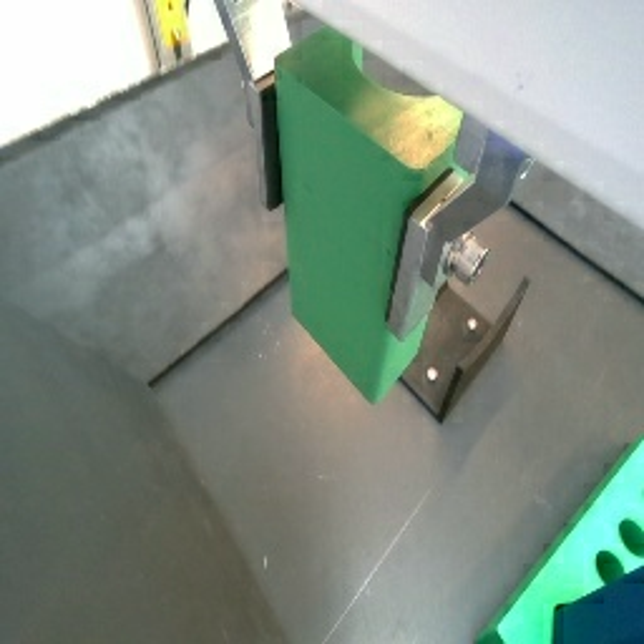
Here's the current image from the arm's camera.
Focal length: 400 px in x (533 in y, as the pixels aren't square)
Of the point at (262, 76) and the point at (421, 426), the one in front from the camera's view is the point at (262, 76).
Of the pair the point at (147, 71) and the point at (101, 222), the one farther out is the point at (147, 71).
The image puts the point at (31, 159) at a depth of 372 mm.
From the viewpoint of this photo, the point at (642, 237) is 478 mm away.
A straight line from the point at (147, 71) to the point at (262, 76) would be 391 mm long.
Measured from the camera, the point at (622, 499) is 313 mm away.
